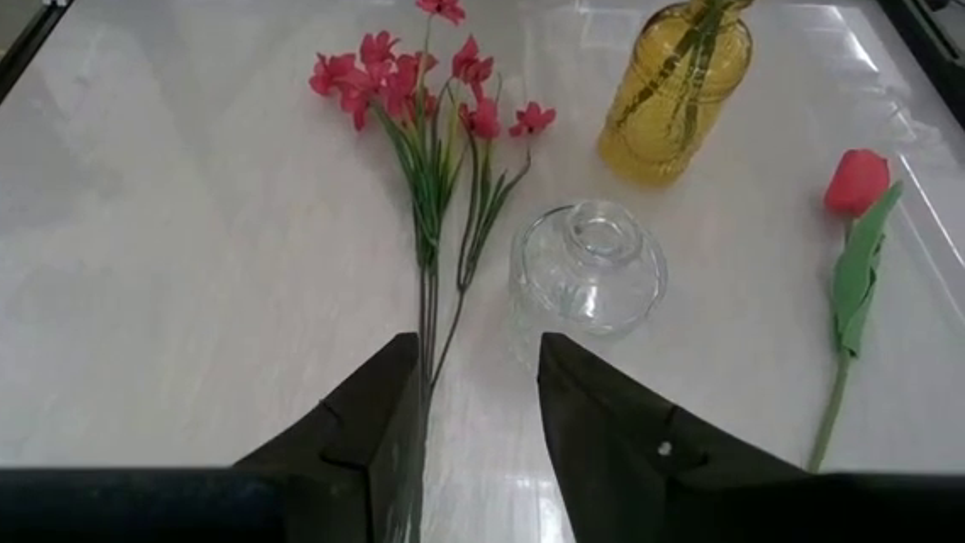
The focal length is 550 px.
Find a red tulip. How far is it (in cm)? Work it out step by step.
Pixel: (860, 177)
Edge pixels: (843, 217), (875, 153)
Span in pixels = √((875 - 843)² + (217 - 153)²) = 72 px
Real span ≈ 4.5 cm
Depth = focal length × real span / span in pixels = 550 × 4.5 / 72 = 34.4 cm
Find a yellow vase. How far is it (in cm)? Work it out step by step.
Pixel: (696, 43)
Edge pixels: (631, 58), (727, 96)
Span in pixels = √((727 - 631)² + (96 - 58)²) = 103 px
Real span ≈ 5.8 cm
Depth = focal length × real span / span in pixels = 550 × 5.8 / 103 = 31.0 cm
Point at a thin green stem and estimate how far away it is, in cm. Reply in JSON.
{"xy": [831, 413], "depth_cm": 28.8}
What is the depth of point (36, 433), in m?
0.263
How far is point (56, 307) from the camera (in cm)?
30.2
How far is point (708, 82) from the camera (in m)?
0.295
